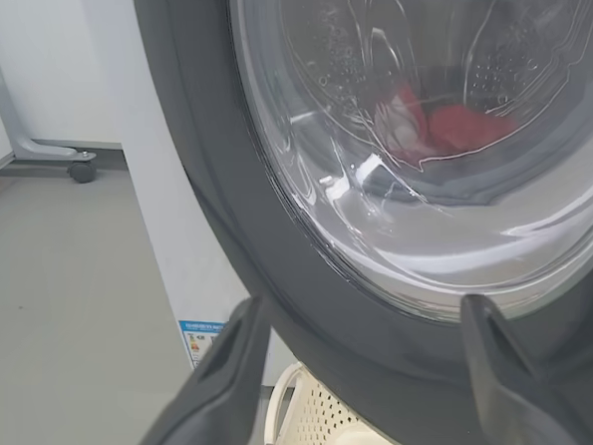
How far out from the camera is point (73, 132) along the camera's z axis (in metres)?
1.132

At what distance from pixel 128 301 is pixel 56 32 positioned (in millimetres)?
612

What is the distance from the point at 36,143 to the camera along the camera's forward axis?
116.3cm

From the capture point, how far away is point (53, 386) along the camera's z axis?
0.591m

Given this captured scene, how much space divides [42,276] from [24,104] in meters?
0.514

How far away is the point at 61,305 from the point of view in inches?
28.68

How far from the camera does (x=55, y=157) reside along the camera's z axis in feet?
3.692

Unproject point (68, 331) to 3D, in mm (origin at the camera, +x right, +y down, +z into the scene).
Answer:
(-300, 146, 677)

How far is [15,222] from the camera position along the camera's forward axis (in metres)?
0.935

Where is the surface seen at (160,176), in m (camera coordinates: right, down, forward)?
(-0.117, -0.040, 0.453)

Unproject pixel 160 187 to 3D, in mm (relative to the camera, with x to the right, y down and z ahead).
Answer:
(-120, -31, 461)

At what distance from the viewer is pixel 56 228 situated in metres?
0.909

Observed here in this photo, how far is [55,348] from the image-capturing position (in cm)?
64.6

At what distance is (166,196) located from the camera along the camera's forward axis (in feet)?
1.524
